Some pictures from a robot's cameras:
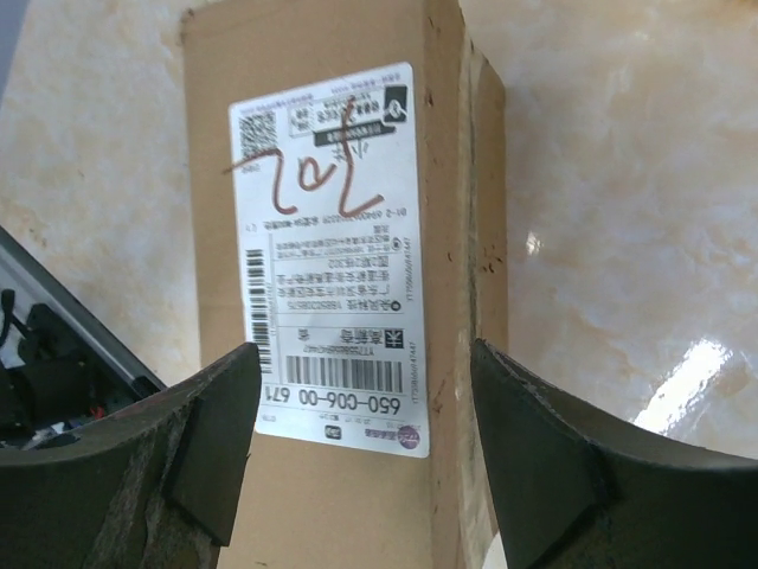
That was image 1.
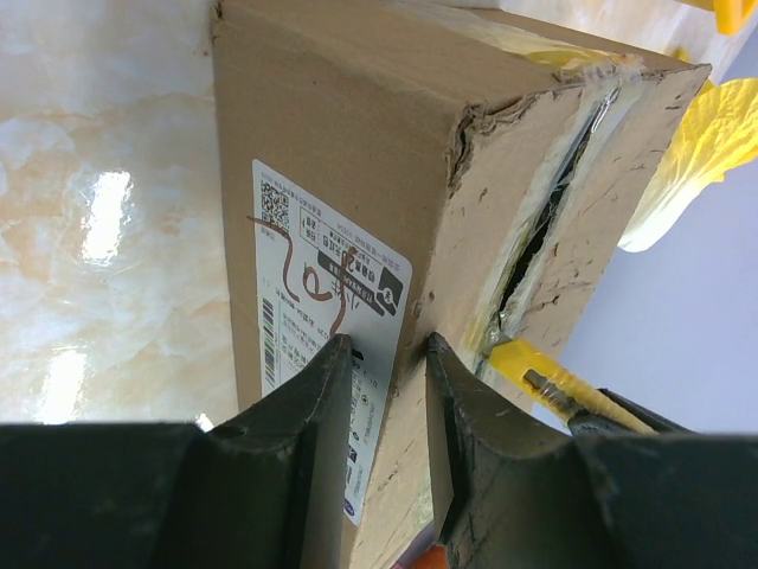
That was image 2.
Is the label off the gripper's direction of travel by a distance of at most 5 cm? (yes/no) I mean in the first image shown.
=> Yes.
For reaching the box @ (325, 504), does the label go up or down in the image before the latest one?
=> Down.
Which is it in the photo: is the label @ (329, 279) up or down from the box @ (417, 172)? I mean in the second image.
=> Down.
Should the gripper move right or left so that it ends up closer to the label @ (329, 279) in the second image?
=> Left.
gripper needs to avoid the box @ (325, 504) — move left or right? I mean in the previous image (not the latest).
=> Right.
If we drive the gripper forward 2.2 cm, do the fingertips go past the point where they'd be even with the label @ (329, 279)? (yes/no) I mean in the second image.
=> Yes.
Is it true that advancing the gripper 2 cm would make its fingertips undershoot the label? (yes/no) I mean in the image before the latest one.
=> Yes.
